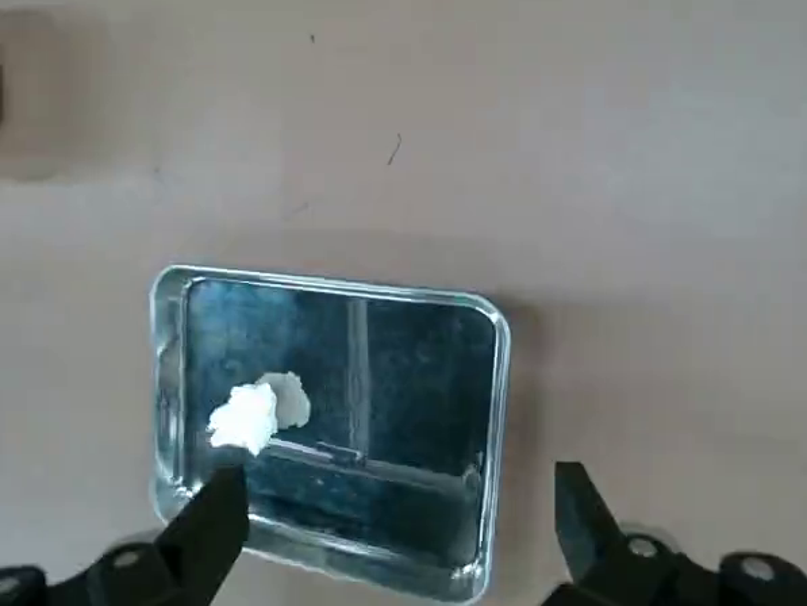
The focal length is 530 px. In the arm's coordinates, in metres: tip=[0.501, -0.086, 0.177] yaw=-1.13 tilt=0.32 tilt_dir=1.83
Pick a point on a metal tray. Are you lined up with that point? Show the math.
Metal tray: pixel (380, 491)
Spot straight below the gripper: (508, 357)
Error right in the picture ~ -0.086 m
Error up in the picture ~ -0.095 m
Picture right, in the arm's axes = (cos(yaw), sin(yaw)) = (cos(-1.13), sin(-1.13)) = (0.427, -0.904)
Picture up, in the arm's axes = (-sin(yaw), cos(yaw)) = (0.904, 0.427)
Move = error right * picture right + error up * picture up = -0.086 * (0.427, -0.904) + (-0.095) * (0.904, 0.427) = (-0.123, 0.037) m
Target = tip + move = (0.501, -0.086) + (-0.123, 0.037) = (0.378, -0.049) m
Length of the move = sqrt((-0.123)**2 + 0.037**2) = 0.128 m
Lined up (within 0.02 m)? 0.128 >= 0.02, so no
